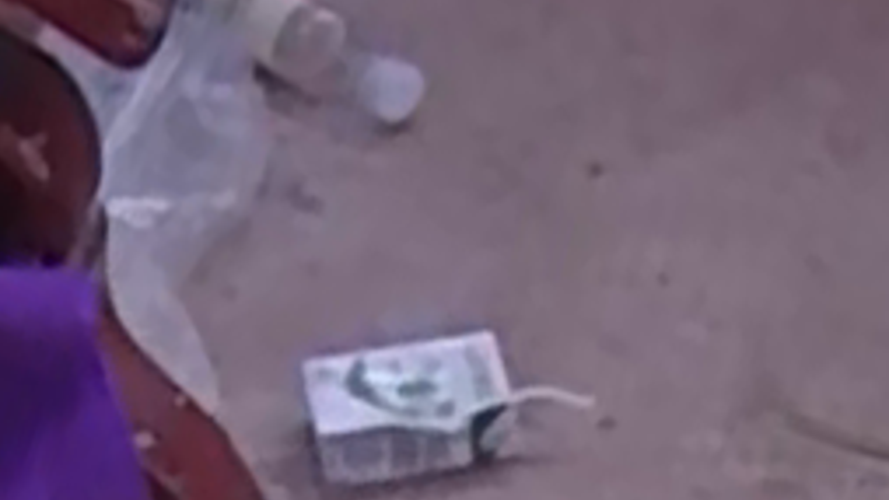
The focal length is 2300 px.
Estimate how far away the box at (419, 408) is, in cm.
123.1
